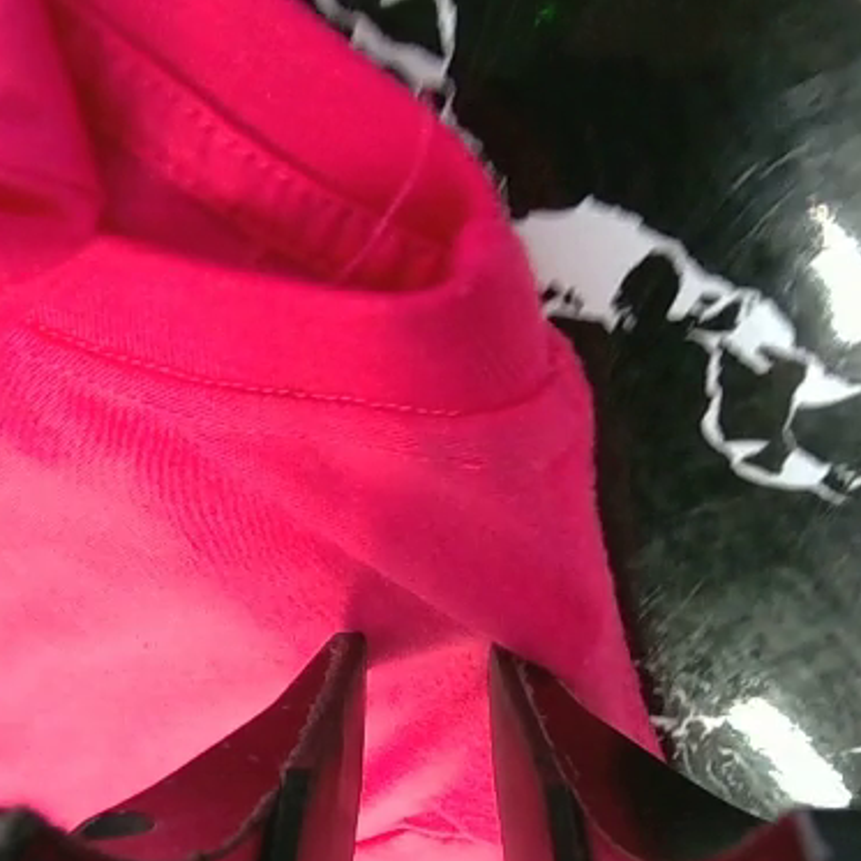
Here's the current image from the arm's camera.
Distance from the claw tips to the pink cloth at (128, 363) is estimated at 6.5 centimetres.
